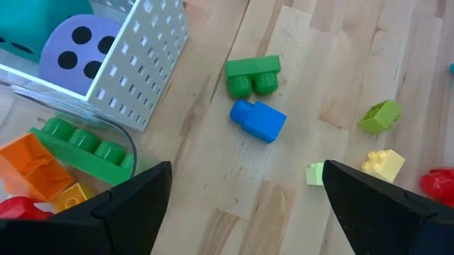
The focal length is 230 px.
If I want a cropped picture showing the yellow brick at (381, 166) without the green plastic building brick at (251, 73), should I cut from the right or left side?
Left

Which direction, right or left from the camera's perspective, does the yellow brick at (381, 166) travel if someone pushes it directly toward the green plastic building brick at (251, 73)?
Left

